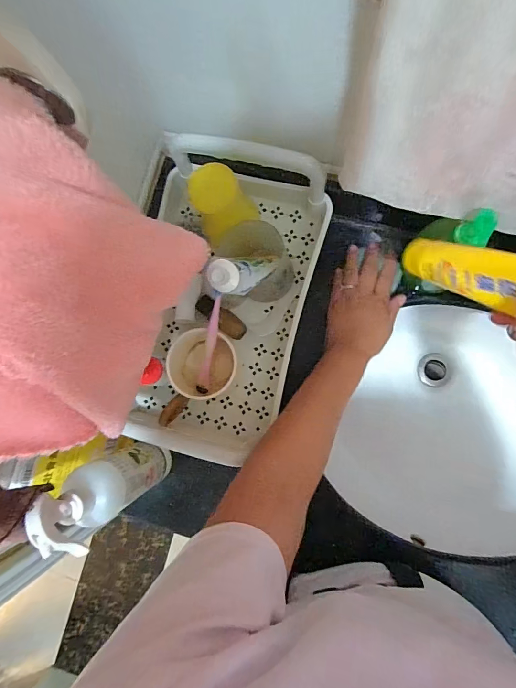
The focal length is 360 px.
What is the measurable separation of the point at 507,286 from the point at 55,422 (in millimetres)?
350

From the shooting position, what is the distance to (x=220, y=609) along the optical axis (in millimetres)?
209

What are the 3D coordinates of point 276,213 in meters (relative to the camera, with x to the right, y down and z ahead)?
(0.027, -0.186, 0.511)

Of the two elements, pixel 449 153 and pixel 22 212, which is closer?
pixel 22 212

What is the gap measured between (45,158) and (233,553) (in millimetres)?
269

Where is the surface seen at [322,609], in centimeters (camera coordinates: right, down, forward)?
(4.3, 17.8, 24.0)

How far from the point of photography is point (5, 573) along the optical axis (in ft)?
1.276

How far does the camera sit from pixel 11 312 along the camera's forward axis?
0.184 meters

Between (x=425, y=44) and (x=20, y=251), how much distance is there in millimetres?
255

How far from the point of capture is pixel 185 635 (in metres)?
0.187

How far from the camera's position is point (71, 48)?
339 mm

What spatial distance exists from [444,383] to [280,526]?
0.480m

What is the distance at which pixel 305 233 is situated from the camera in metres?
0.506

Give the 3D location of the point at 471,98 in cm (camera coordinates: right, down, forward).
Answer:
(14.6, -16.8, 24.5)

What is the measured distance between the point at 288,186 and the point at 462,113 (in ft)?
0.879

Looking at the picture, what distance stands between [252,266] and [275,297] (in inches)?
3.83

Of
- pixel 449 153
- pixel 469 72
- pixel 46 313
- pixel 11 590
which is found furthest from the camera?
pixel 11 590

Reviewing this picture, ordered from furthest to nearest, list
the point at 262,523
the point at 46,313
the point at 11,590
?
1. the point at 11,590
2. the point at 262,523
3. the point at 46,313

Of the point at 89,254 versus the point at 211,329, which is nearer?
the point at 89,254

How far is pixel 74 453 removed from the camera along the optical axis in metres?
0.434

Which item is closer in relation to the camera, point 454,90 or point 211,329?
point 454,90

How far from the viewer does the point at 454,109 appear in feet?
0.840

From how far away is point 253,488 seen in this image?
36.0 centimetres
